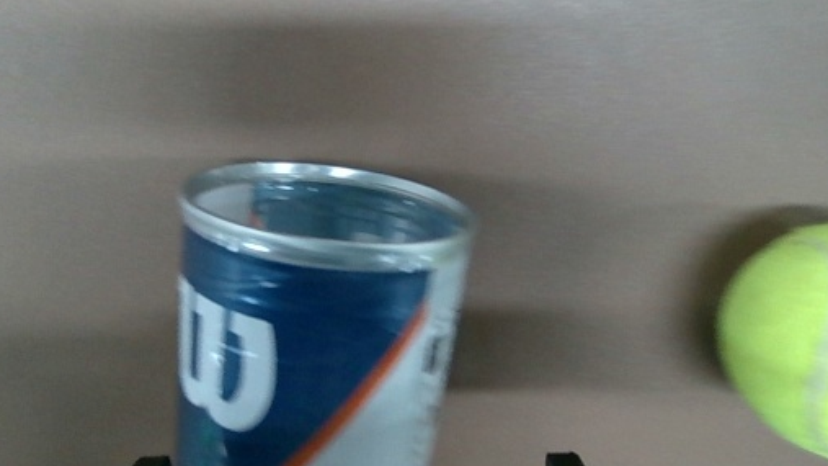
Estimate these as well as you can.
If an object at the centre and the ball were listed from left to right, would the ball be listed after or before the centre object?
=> after
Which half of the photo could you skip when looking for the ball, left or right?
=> left
